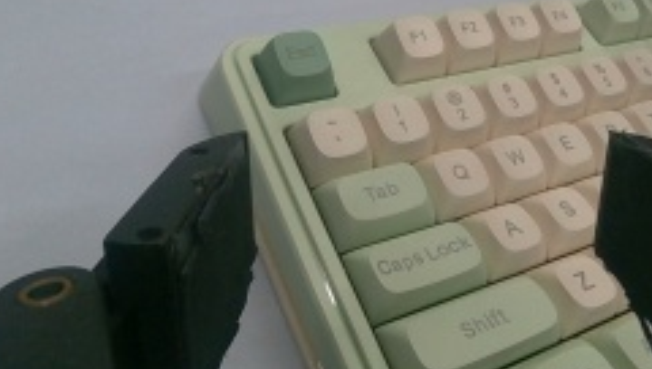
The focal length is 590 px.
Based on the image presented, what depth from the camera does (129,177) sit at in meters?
0.176

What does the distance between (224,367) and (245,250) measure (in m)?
0.064

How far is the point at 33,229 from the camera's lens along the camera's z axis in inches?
6.37

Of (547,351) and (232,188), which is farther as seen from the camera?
(547,351)

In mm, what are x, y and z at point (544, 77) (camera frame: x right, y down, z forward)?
(67, -33, 174)

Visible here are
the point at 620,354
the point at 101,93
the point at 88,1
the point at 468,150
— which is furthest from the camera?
the point at 88,1

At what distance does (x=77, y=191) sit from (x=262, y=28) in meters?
0.094

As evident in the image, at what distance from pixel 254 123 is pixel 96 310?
9.6 cm

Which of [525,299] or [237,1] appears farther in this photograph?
[237,1]

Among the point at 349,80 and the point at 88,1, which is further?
the point at 88,1

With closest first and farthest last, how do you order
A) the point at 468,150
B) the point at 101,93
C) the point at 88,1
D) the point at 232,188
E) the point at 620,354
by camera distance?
the point at 232,188 → the point at 620,354 → the point at 468,150 → the point at 101,93 → the point at 88,1

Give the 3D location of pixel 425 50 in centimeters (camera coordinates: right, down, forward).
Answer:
(2.9, -4.0, 17.1)

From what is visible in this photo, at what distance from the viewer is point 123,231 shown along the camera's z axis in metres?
0.073

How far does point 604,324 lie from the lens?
0.139 metres

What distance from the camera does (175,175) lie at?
8.7 cm

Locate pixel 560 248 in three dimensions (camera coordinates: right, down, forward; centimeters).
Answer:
(6.0, 1.6, 14.6)

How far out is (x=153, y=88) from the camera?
0.198 meters

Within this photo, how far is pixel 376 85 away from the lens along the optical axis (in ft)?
0.563

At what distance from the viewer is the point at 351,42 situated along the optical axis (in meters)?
0.180

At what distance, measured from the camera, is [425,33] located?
6.84 inches

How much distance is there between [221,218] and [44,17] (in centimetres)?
16.5

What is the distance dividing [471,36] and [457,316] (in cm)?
9.0

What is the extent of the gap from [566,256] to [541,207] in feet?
0.046
